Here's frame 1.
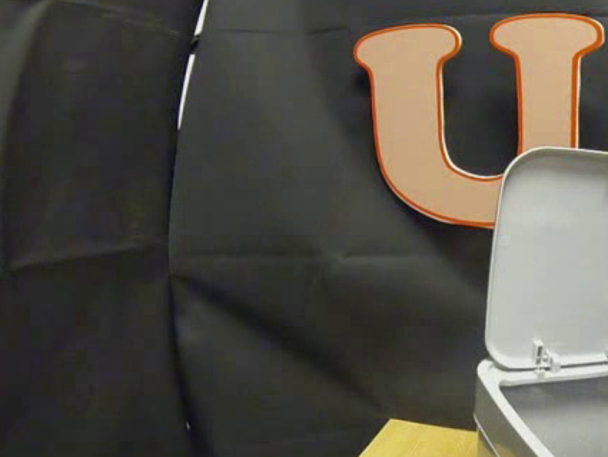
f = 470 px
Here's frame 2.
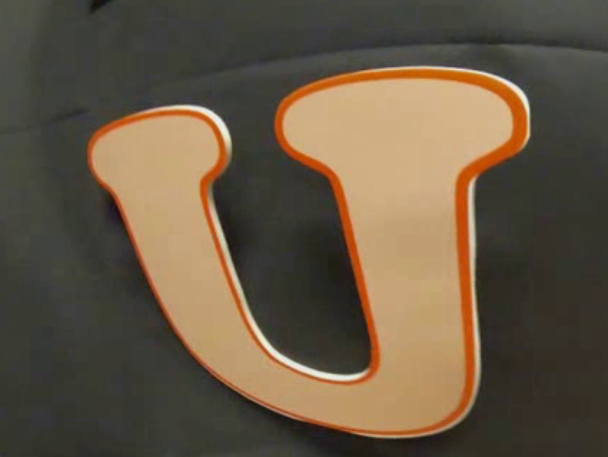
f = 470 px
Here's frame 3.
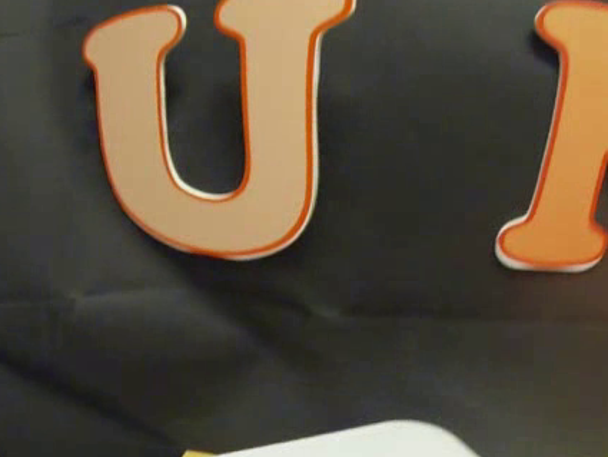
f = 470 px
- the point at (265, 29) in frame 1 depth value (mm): 672
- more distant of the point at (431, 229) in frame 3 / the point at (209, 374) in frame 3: point at (209, 374) in frame 3
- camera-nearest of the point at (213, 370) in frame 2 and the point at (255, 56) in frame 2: point at (255, 56) in frame 2
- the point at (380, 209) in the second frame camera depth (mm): 264
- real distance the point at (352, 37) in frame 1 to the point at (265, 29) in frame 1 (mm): 148
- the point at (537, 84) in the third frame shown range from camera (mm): 375
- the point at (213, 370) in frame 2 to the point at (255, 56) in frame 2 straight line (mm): 293
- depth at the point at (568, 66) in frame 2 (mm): 241
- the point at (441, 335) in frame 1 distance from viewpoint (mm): 662
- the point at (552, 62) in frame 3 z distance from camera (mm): 365
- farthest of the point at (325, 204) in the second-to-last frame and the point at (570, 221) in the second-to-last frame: point at (325, 204) in the second-to-last frame
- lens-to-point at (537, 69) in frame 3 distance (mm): 371
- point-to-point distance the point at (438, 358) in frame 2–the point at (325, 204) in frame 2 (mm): 142
